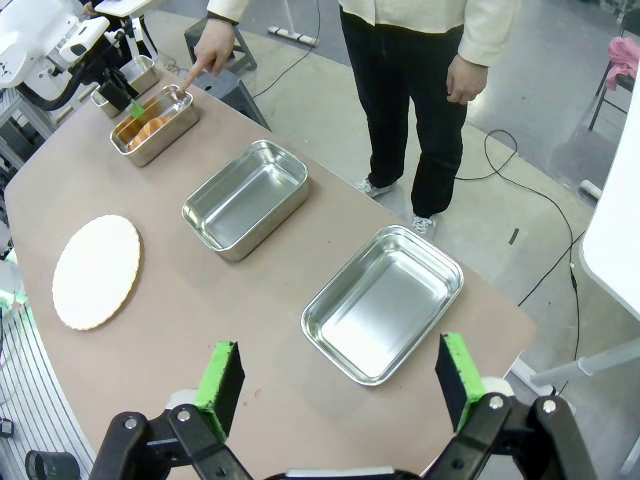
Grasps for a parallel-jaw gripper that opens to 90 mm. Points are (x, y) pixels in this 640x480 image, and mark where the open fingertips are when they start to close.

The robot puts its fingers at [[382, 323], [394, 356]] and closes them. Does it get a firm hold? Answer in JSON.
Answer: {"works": false, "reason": "too_narrow"}

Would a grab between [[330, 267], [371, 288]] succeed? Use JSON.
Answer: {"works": true}

